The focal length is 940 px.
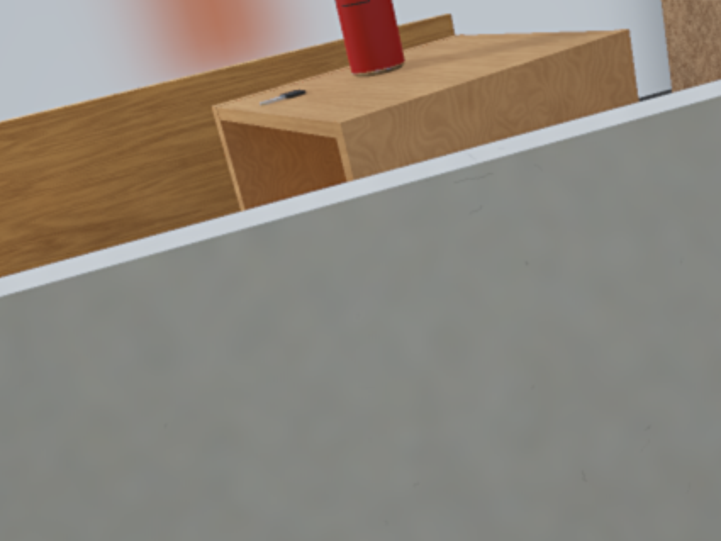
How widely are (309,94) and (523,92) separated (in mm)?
205

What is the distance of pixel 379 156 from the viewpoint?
0.716m

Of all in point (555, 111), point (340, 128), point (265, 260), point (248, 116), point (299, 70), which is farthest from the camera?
point (299, 70)

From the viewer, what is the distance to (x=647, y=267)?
1.016 feet

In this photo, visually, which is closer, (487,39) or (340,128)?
(340,128)

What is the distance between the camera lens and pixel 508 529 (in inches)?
12.87

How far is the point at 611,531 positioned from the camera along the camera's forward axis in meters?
0.337

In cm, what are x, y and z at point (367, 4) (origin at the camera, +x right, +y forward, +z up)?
(0.6, 85.7, 24.4)

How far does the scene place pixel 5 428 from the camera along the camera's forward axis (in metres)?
0.278

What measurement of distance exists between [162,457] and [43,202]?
116.6cm

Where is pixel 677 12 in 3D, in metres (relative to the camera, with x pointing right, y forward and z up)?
(0.444, 1.285, 0.361)

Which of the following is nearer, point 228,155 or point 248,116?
point 248,116

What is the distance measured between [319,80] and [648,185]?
0.668 meters

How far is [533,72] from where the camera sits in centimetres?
77.2

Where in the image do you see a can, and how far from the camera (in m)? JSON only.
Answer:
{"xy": [363, 0], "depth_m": 0.856}

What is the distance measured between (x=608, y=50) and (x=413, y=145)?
0.214m

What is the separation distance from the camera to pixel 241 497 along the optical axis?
0.301 meters

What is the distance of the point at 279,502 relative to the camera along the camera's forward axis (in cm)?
30.4
